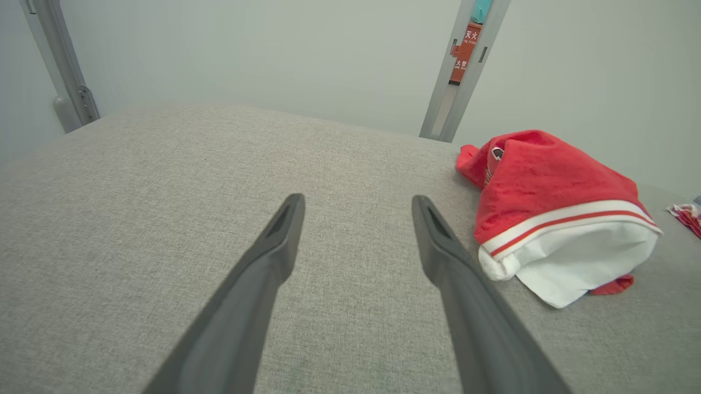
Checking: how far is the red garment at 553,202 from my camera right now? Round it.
It's about 21 centimeters away.
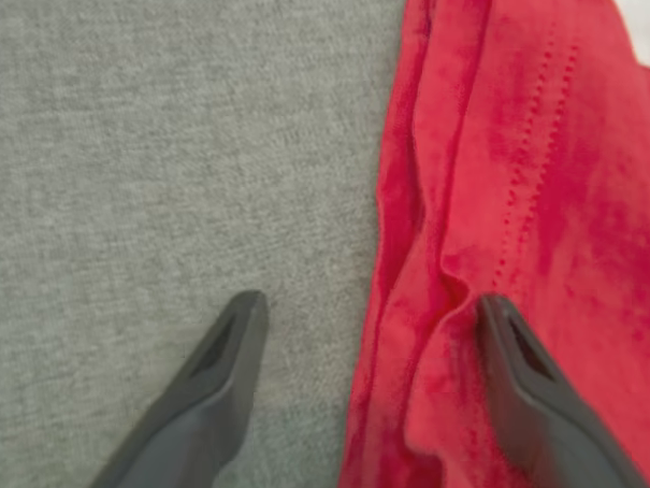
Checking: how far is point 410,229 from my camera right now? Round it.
It's about 10 centimeters away.
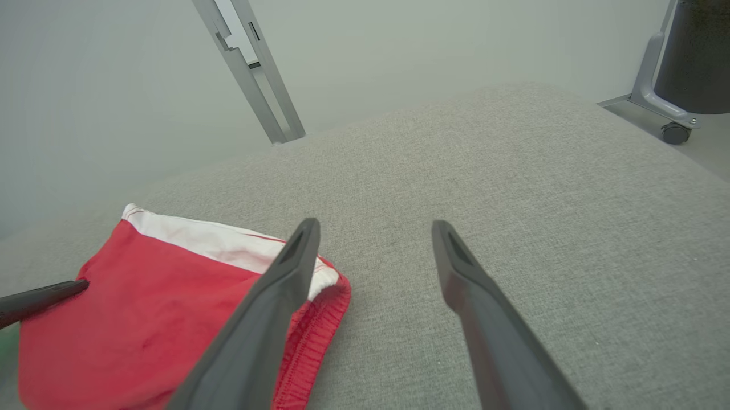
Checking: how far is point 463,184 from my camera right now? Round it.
It's about 25 centimeters away.
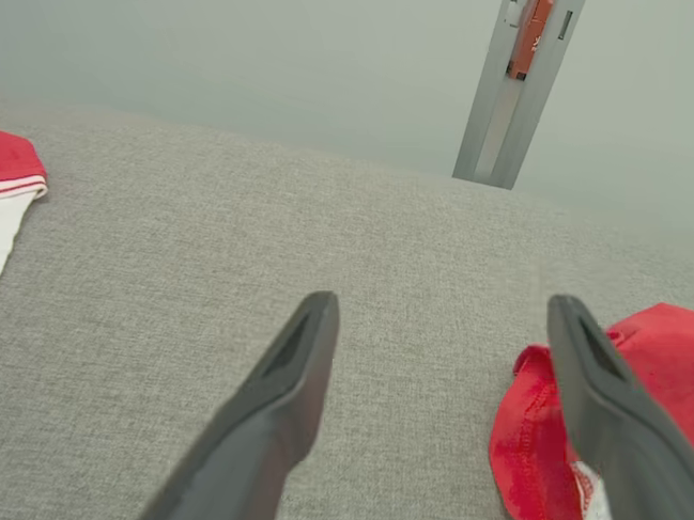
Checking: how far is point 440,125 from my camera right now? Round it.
It's about 73 centimeters away.
